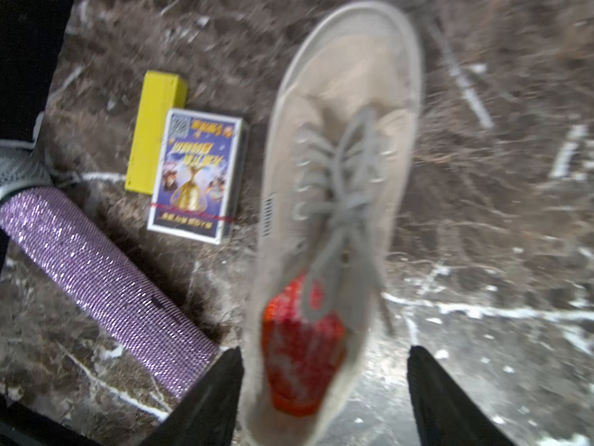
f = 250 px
What's the forward offset of the shoelace at pixel (349, 161) from the fingertips along the tool axis? I need it in cm. Tell me briefly. Answer: Roughly 6.8 centimeters.
Calculate the end-effector-frame translation, excluding approach, that aligns the gripper with the shoe at pixel (347, 107). I need it in cm. Reply in plain English. Answer: Needs 1.6 centimeters right and 7.5 centimeters up to point at the shoe at pixel (347, 107).
Vertically, in the tool's frame, how far is it from the tool tip's line to the yellow block at pixel (164, 95)? I need it in cm. Tell me briefly. Answer: A correction of 7.9 centimeters up.
How far to go forward till I'm level with the shoe at pixel (347, 107)? I need it in cm. Tell me briefly. Answer: The shoe at pixel (347, 107) is 9.2 centimeters ahead.
For a student exercise: find the displacement, in the gripper frame, from the fingertips to the small box at pixel (201, 163). I need it in cm. Tell me briefly. Answer: 8.7 centimeters left, 3.7 centimeters up and 12.0 centimeters forward, gripper frame.
In the image from the wrist camera, what shift lines the gripper up on the shoelace at pixel (349, 161)? I need it in cm. Tell me briefly. Answer: Slide 1.6 centimeters right and 5.2 centimeters up.
How far ahead along the tool axis is the yellow block at pixel (164, 95) from the TCP? I need it in cm. Tell me briefly. Answer: The yellow block at pixel (164, 95): 15.2 centimeters.
